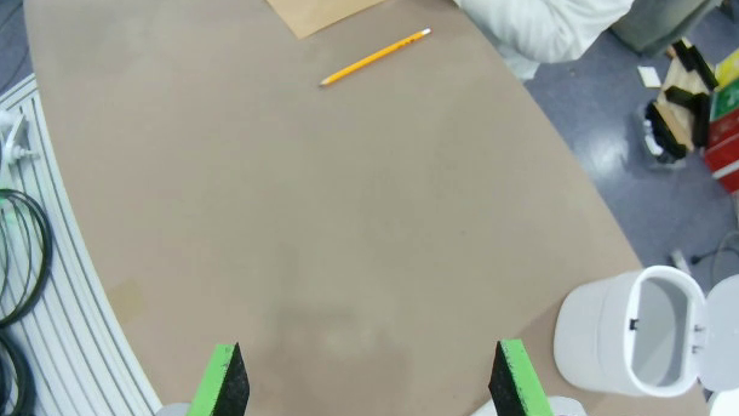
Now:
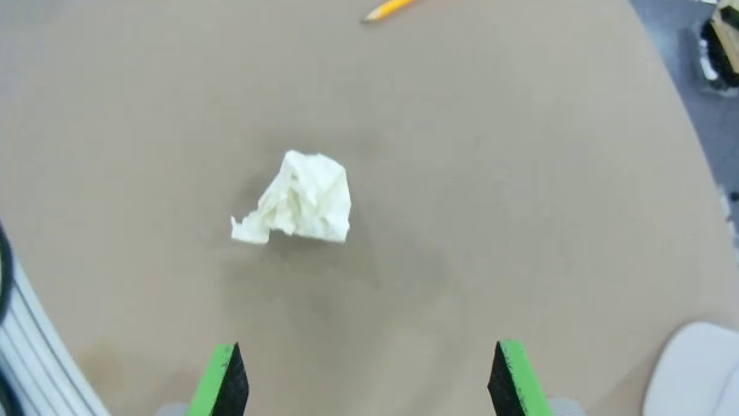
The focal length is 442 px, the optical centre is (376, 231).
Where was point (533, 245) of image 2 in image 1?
[434, 218]
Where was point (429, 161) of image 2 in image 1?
[359, 164]
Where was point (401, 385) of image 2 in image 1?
[343, 314]
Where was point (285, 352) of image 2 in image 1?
[261, 285]
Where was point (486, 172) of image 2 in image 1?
[397, 171]
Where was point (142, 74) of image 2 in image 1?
[182, 111]
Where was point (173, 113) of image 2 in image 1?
[201, 134]
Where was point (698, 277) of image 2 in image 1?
[586, 249]
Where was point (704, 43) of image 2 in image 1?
[648, 122]
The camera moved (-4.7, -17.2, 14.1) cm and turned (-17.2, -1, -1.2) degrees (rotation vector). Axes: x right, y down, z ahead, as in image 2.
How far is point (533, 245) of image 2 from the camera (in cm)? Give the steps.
In image 1: (434, 218)
Lens distortion: small
Corrected for the turn = (434, 218) rotated by (17.2, 1, 1.2) degrees = (447, 81)
Disparity in y = 81 − 245 = -164 px
Pixels from centre = 81 − 231 = -150 px
Depth = (focal length × move down − pixels from centre × move ahead) ÷ disparity = (442 × (-17.2) − (-150) × 14.1) ÷ (-164) = (-7602.4 − (-2115)) ÷ (-164) = -5487.4 ÷ (-164) = 33.5 cm
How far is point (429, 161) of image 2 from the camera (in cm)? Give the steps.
In image 1: (359, 164)
Lens distortion: small
Corrected for the turn = (359, 164) rotated by (17.2, 1, 1.2) degrees = (369, 17)
Disparity in y = 17 − 161 = -144 px
Pixels from centre = 17 − 231 = -214 px
Depth = (focal length × move down − pixels from centre × move ahead) ÷ disparity = (442 × (-17.2) − (-214) × 14.1) ÷ (-144) = (-7602.4 − (-3017.4)) ÷ (-144) = -4585 ÷ (-144) = 31.8 cm
